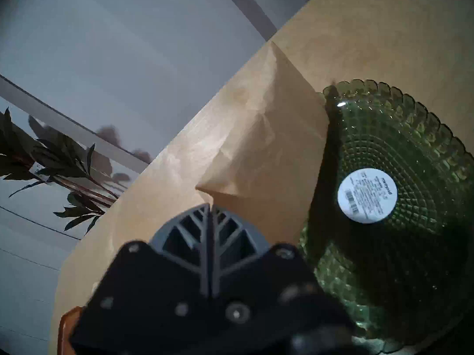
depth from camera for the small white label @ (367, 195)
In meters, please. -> 0.153 meters.
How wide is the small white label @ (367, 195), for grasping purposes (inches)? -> 1.8 inches.
